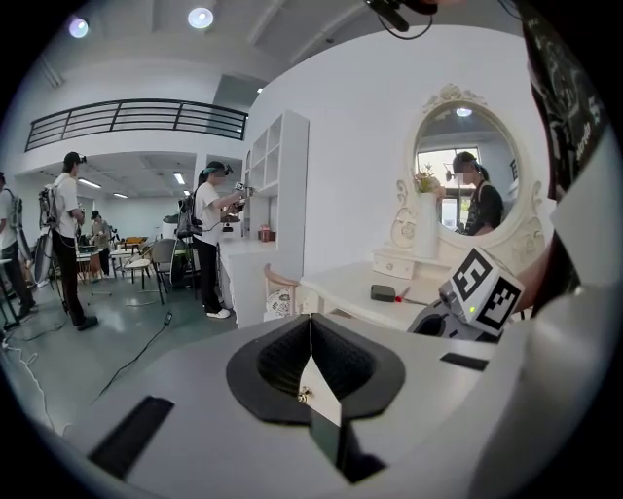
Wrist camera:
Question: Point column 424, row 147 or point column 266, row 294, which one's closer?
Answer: Point column 424, row 147

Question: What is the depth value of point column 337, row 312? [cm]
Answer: 41.6 cm

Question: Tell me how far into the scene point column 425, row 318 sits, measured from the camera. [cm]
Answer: 18.3 cm

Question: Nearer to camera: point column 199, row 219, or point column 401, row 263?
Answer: Point column 401, row 263

